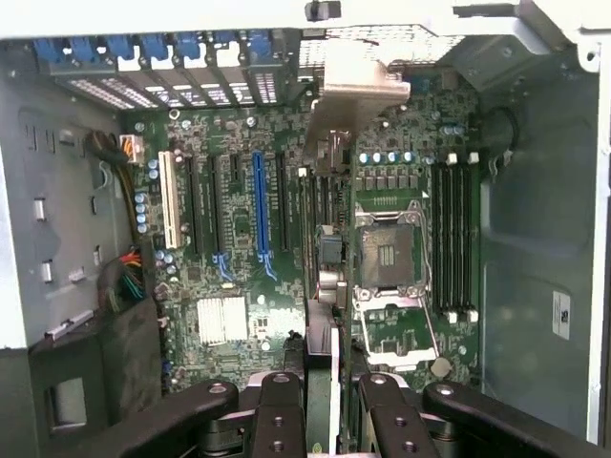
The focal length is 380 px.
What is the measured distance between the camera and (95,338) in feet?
0.789

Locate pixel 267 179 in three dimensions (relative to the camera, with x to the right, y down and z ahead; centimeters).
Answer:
(-3.4, -5.0, 34.9)

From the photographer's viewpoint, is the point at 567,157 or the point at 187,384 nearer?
the point at 567,157

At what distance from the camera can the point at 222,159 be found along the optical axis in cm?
34.7

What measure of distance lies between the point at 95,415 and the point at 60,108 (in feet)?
0.679

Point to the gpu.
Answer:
[327,276]

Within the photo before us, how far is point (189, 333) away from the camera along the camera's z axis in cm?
36.0

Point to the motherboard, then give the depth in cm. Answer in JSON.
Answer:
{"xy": [229, 229], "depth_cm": 35.3}

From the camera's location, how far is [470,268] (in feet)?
1.188

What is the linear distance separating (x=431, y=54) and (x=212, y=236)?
0.240m

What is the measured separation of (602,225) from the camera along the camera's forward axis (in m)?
0.212

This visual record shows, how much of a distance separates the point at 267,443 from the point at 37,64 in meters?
0.268

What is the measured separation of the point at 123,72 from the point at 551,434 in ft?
0.905

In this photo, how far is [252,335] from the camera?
0.362 metres

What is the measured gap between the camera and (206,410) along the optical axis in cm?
8.9

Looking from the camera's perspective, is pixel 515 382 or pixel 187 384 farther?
pixel 187 384

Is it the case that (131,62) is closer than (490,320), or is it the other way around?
(131,62)

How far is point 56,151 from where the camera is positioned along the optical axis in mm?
249

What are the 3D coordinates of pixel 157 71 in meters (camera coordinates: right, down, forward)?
(-0.095, -0.105, 0.240)
